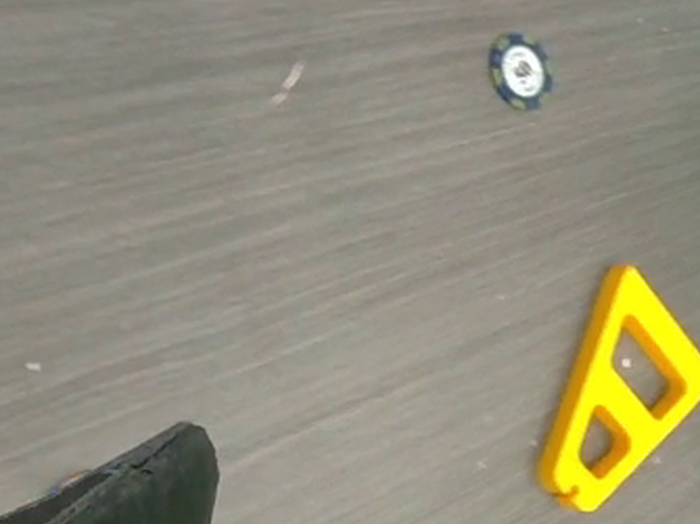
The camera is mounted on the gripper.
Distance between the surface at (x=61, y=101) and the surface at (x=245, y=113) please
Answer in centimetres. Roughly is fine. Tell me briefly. The surface at (x=245, y=113) lies at a distance from the surface at (x=61, y=101) of about 7 centimeters.
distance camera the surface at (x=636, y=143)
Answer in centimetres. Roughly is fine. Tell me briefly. Seen from the camera, the surface at (x=636, y=143) lies at a depth of 52 centimeters.
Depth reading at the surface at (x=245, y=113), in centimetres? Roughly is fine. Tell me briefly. Along the camera's viewing axis, the surface at (x=245, y=113) is 41 centimeters out.
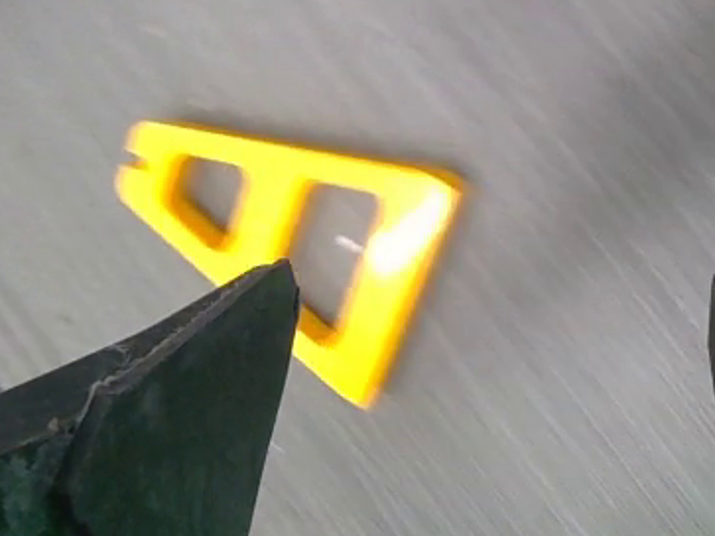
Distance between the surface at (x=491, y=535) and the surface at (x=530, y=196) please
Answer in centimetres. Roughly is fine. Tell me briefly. The surface at (x=530, y=196) lies at a distance from the surface at (x=491, y=535) of about 14 centimeters.
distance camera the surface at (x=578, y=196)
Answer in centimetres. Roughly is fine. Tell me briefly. Seen from the camera, the surface at (x=578, y=196) lies at a depth of 29 centimeters.
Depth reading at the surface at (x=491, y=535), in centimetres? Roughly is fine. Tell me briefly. Along the camera's viewing axis, the surface at (x=491, y=535) is 35 centimeters out.
